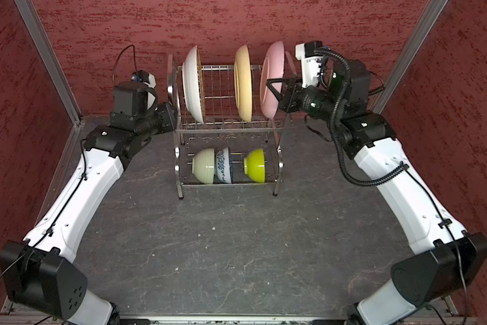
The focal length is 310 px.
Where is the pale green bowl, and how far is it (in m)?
(203, 160), 0.918 m
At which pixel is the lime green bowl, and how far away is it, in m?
(254, 161), 0.951 m
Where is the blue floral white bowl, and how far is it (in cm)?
(223, 168), 91.5 cm
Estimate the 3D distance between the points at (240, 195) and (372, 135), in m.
0.550
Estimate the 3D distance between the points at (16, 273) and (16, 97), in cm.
65.1
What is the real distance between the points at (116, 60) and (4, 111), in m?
0.381
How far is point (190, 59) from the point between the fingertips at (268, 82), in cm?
19.7
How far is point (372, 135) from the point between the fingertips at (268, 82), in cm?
27.7
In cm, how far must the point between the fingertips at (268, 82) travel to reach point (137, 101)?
31.6
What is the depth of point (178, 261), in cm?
87.9
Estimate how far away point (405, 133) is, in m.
1.062
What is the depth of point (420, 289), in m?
0.457
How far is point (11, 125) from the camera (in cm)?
86.3
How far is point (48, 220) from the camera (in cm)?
45.0
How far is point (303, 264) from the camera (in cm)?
87.4
